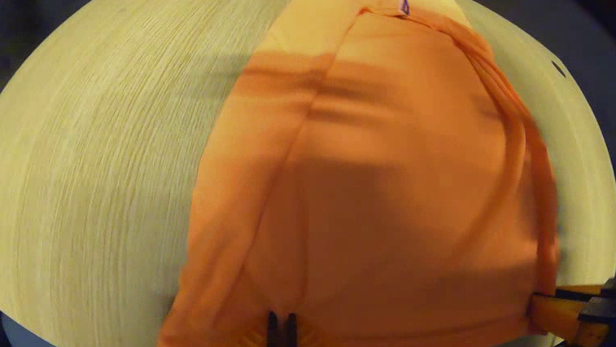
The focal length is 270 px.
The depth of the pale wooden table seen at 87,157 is 13.7 centimetres.
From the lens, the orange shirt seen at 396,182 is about 15.8 centimetres away.
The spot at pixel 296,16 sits 20.1 centimetres from the camera.
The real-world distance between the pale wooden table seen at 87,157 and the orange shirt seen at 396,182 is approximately 21.3 centimetres.
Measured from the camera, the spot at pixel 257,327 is 10.9 centimetres away.
